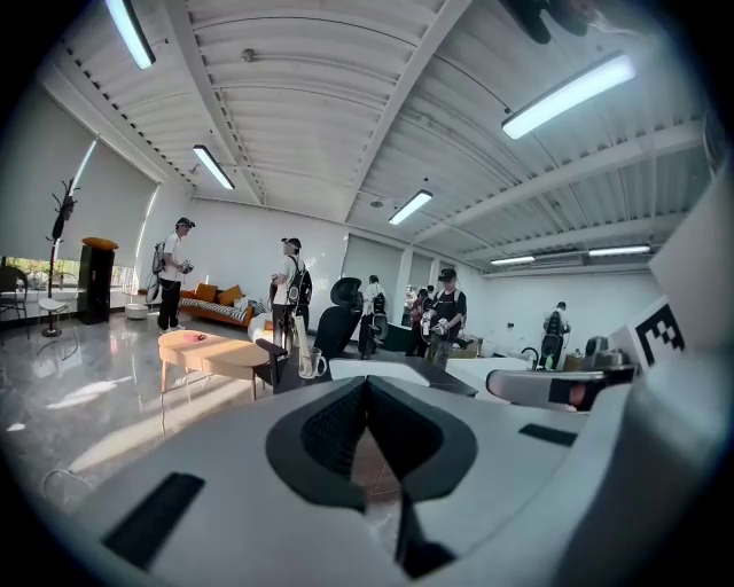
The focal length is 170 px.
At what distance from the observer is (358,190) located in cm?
255.2

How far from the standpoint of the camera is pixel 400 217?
2.86 metres

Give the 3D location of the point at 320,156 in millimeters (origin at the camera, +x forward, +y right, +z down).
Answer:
(2039, -660, -1952)

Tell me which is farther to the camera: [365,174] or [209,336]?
[365,174]

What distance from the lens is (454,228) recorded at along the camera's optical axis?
10.577ft

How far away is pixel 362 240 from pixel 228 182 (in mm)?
3105

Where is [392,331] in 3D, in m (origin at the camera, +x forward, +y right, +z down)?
(3.857, 0.587, 0.883)

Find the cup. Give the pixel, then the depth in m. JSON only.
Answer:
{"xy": [310, 362], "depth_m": 0.571}

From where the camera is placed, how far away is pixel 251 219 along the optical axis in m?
3.35

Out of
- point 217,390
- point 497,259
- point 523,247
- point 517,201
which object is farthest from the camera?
point 497,259

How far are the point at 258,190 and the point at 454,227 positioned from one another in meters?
4.11

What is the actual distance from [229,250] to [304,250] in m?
1.72

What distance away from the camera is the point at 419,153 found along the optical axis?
172.0cm

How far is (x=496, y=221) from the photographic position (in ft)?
8.89

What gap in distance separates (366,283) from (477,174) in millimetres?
3200

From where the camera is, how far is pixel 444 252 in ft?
15.46

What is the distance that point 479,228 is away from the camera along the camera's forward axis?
10.319ft

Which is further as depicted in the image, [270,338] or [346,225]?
[346,225]
